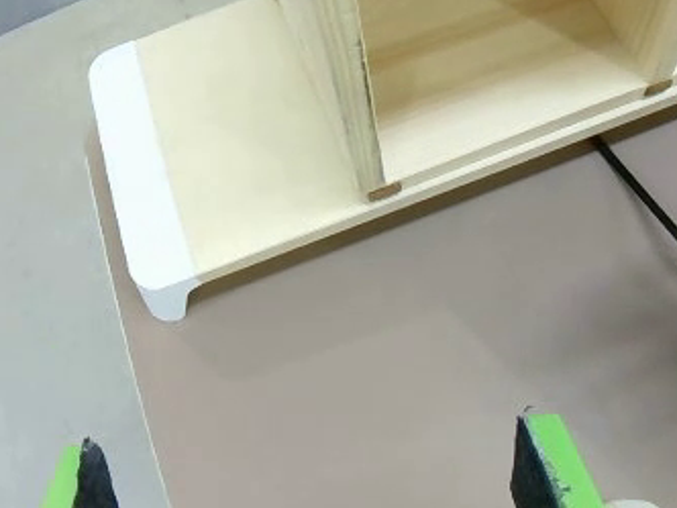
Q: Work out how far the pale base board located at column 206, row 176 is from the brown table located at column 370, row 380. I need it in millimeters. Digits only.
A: 165
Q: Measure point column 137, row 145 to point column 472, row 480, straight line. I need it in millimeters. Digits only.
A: 304
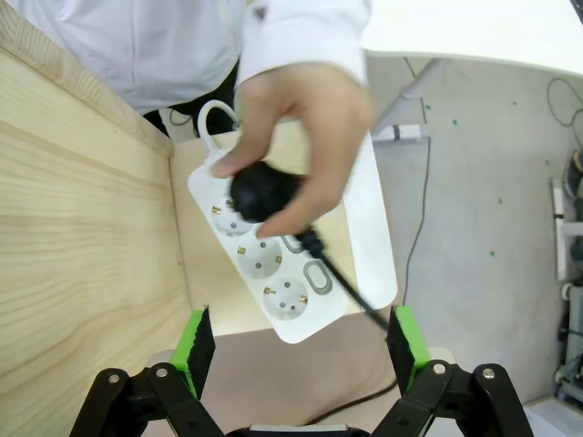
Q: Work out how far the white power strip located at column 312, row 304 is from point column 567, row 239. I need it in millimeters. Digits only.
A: 1787
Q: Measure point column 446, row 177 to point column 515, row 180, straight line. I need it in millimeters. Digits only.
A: 409
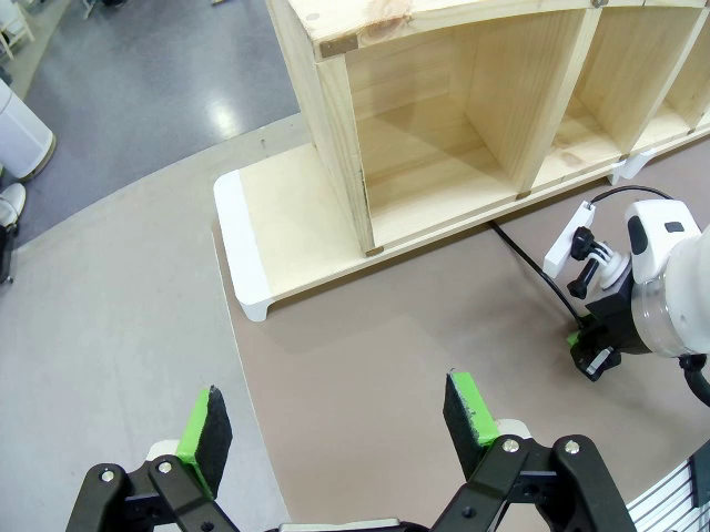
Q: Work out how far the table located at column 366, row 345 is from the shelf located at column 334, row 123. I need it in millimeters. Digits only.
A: 278
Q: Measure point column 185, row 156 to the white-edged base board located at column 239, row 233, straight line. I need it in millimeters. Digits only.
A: 1450
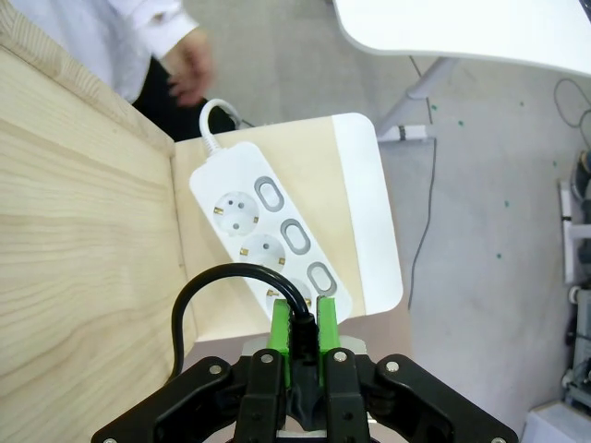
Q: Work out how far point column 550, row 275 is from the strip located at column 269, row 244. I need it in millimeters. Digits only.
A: 1707
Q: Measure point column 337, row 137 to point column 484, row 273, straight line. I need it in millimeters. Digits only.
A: 1318
